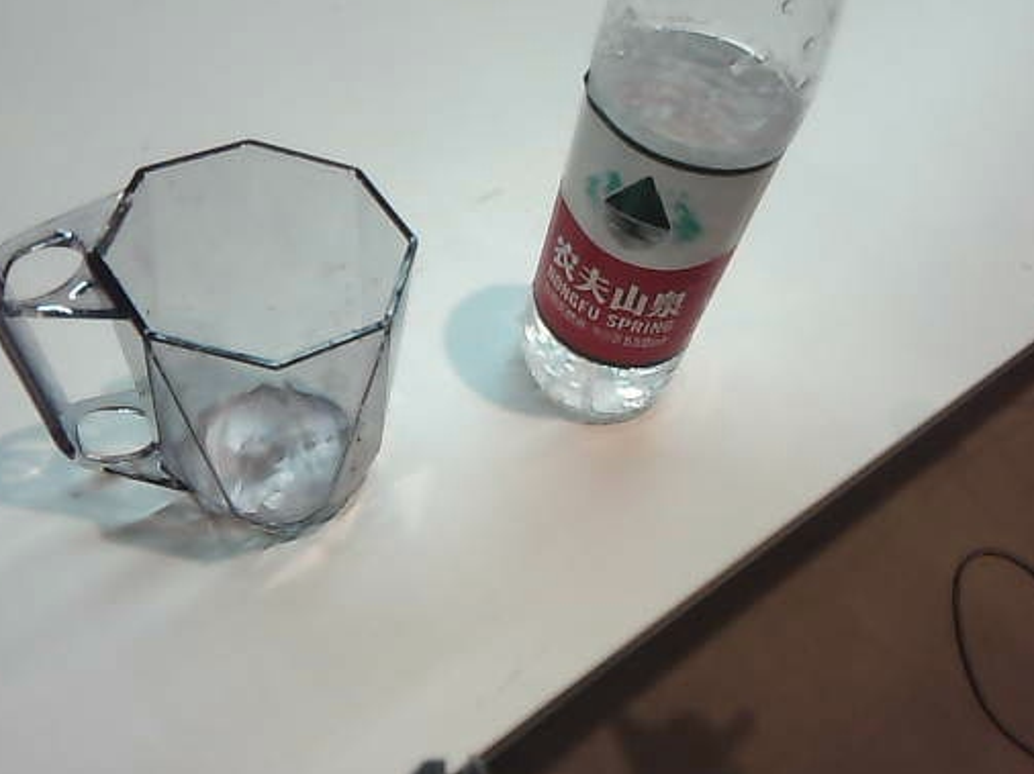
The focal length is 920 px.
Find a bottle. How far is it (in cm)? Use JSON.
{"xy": [646, 244], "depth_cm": 27.2}
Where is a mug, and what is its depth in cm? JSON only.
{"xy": [248, 333], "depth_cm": 30.0}
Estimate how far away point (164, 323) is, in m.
0.264
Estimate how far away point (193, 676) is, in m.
0.277
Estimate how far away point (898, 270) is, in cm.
45.1
